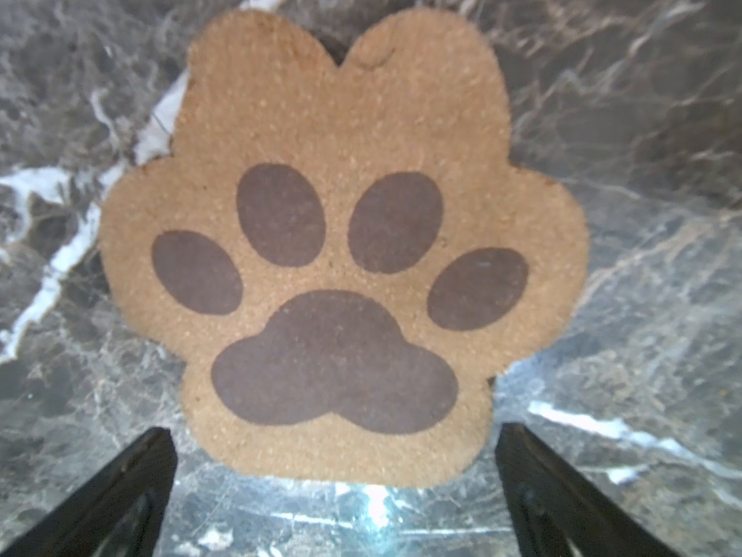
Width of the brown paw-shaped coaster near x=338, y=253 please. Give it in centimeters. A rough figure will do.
10cm.
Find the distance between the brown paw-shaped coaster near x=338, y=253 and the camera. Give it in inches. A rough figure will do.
3in.
